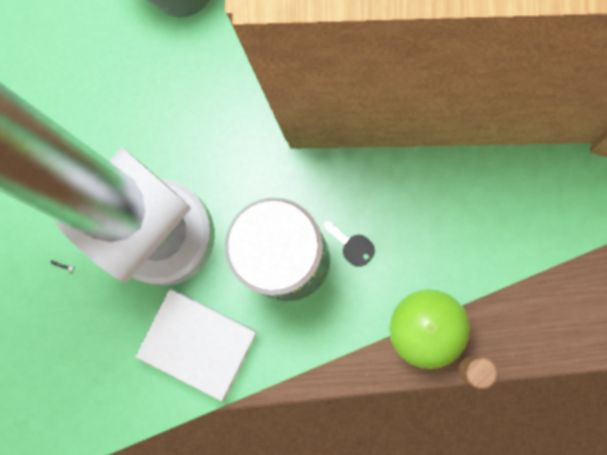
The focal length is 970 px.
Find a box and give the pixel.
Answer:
(197,345)

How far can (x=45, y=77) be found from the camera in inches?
31.39

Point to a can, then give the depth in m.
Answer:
[278,249], 0.644 m

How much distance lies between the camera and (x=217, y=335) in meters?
0.741

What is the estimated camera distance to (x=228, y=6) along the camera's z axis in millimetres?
471

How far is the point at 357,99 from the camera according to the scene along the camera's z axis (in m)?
0.617

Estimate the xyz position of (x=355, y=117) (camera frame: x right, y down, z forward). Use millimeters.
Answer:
(36, -75, 668)

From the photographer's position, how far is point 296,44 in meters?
0.502

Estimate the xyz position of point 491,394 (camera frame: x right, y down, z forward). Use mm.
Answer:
(318, 283, 1621)

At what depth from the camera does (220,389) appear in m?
0.736

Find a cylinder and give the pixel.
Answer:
[478,372]

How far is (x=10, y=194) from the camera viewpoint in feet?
1.657

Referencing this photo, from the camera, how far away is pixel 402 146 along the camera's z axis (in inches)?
30.18

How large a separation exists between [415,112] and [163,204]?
178 mm
